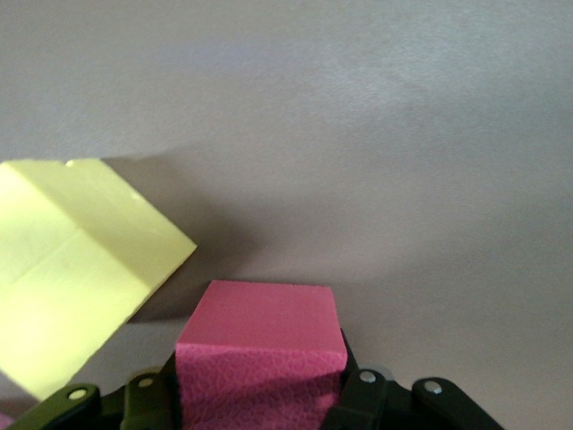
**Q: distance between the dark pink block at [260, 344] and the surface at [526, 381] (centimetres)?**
It comes to 16 cm.

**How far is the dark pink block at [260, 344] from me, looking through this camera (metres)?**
0.12 m, roughly.

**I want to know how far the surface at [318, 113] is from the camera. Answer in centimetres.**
16 cm.

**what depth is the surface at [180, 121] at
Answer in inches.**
It's roughly 6 in from the lens.

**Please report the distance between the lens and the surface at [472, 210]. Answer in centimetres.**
17 cm, roughly.

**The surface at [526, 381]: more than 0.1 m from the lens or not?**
yes

